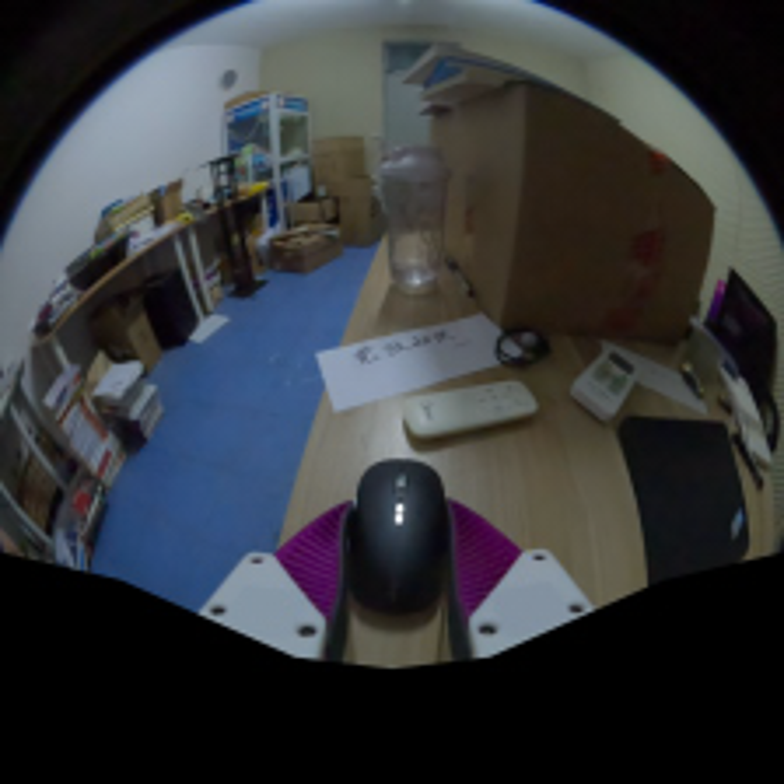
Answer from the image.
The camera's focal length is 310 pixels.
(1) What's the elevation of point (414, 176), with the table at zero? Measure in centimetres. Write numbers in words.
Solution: Seventeen centimetres.
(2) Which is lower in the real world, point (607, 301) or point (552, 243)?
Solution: Point (607, 301).
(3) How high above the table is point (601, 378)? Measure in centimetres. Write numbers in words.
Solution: Two centimetres.
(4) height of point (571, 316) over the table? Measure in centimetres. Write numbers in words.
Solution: Three centimetres.
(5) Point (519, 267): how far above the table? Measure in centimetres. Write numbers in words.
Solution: Nine centimetres.
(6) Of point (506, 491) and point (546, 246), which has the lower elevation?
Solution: Point (506, 491).
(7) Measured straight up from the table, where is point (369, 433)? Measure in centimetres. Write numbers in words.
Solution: Zero centimetres.
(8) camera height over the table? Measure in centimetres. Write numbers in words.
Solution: Twenty centimetres.
